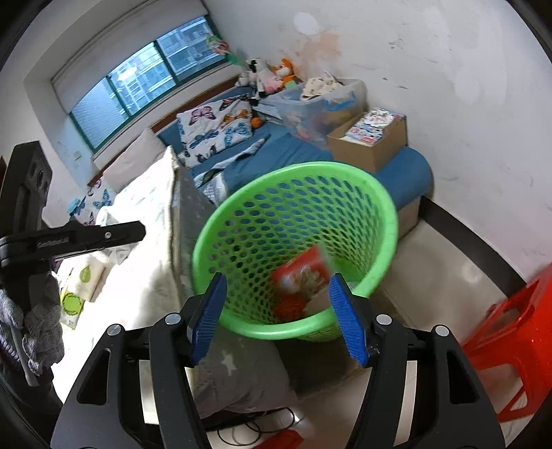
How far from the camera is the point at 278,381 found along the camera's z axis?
0.955ft

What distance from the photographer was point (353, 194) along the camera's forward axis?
0.987 feet

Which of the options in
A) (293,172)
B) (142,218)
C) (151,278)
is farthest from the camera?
(142,218)

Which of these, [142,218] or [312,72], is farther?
[312,72]

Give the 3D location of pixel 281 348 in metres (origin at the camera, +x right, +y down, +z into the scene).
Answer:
(0.006, 0.252, 0.375)

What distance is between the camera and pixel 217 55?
183.5cm

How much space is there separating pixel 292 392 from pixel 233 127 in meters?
1.530

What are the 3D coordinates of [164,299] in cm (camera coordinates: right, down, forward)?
(-12.7, 8.6, 20.3)

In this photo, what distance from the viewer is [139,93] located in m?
1.740

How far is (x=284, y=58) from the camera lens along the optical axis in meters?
1.095

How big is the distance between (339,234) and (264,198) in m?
0.158

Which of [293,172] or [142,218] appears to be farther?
[142,218]

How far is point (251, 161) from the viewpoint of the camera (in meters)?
1.060

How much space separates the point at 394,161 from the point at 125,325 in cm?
85.6

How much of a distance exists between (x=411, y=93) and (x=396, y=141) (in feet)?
0.665

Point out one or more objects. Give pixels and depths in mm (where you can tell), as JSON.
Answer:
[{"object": "red snack wrapper", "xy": [303, 273], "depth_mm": 366}, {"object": "cardboard box", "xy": [376, 148], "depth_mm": 617}, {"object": "green perforated basket", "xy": [390, 220], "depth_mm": 201}, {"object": "packet", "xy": [81, 287]}, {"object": "red plastic stool", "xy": [517, 345]}]

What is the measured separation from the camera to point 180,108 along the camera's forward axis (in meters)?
1.607

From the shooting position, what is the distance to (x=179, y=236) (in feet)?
0.979
